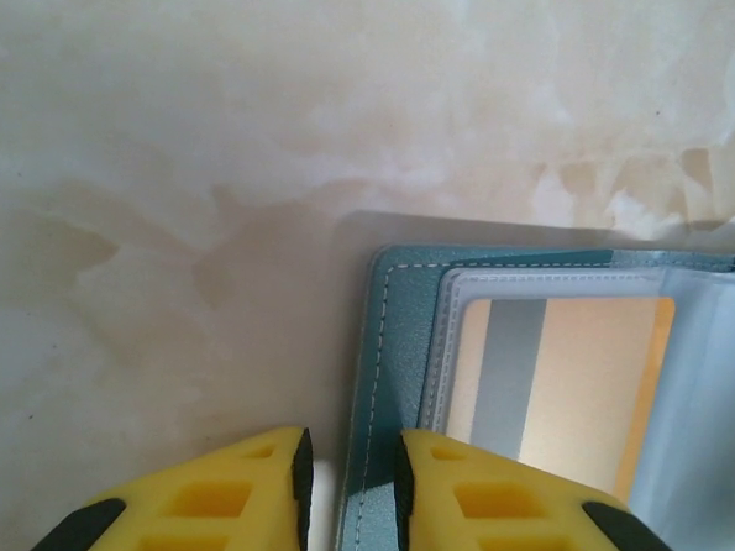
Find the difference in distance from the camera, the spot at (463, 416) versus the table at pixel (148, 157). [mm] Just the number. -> 26
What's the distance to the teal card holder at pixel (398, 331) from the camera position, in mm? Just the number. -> 88
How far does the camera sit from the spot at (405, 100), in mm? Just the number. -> 84
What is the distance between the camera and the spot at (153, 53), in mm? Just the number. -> 67
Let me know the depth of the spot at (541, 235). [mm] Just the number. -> 104
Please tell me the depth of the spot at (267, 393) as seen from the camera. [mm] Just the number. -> 88
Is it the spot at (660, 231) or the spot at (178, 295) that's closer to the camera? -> spot at (178, 295)
